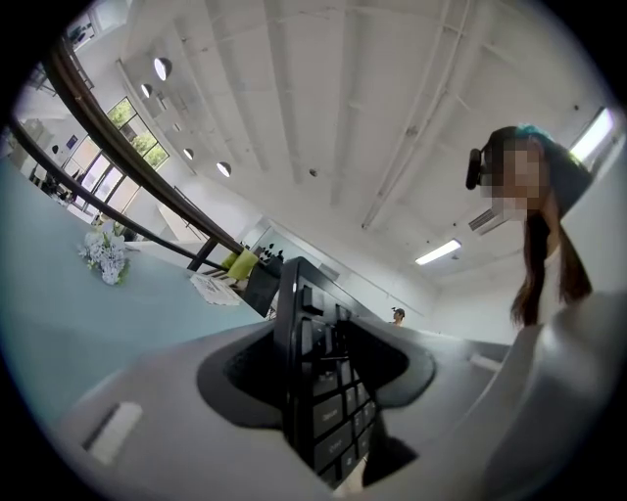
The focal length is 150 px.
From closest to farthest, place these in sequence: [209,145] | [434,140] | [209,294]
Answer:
[209,294] < [434,140] < [209,145]

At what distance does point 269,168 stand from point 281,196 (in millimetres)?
1034

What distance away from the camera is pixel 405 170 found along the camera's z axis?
218.9 centimetres

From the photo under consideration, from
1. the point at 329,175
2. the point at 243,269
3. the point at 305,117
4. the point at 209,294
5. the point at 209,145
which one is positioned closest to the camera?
the point at 209,294

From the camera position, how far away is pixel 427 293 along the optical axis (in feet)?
11.793

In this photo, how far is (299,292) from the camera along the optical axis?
0.319 ft

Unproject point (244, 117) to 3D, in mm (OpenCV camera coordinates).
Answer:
(-1946, -3501, 2974)

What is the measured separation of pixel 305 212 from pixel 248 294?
3.689 metres

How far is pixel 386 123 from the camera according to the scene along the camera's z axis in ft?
5.947

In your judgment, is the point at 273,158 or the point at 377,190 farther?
the point at 273,158

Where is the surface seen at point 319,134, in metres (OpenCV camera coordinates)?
(0.061, -2.436, 2.721)

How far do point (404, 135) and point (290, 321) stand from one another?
2.576 m

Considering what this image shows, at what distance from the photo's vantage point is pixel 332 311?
4.43 inches

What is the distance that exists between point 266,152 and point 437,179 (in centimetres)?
442.0

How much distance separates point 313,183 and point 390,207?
2.308 metres

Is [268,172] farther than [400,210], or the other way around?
[268,172]

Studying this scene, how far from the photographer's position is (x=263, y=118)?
9.583 feet

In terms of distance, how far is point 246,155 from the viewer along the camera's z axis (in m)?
4.333

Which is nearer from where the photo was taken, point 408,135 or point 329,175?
point 408,135

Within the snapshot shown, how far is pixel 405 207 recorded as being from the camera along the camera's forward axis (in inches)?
111.95

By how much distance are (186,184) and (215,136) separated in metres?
2.750

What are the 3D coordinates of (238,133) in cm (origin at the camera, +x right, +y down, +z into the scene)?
(-238.6, -349.2, 353.4)

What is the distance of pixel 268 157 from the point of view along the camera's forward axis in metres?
4.060
